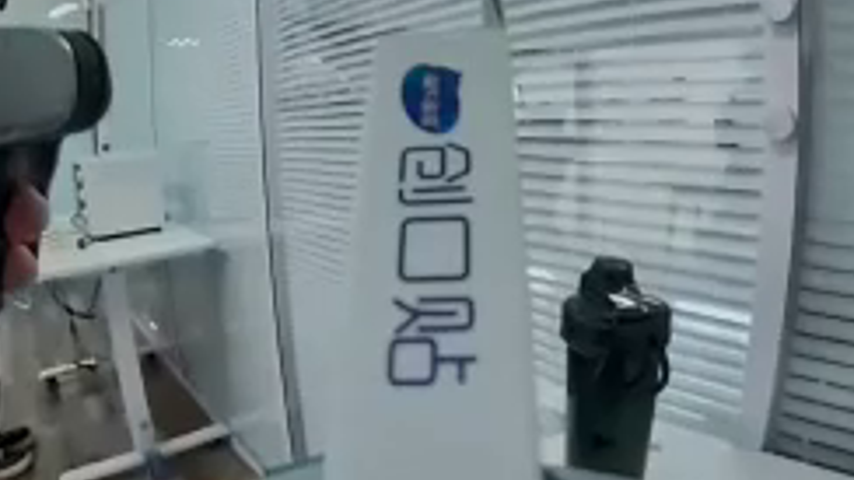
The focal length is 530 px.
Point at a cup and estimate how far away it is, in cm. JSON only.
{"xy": [617, 362], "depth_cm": 37.6}
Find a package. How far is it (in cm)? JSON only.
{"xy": [428, 369], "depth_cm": 8.7}
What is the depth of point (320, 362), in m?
1.220
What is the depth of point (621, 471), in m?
0.399
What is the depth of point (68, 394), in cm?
210.4
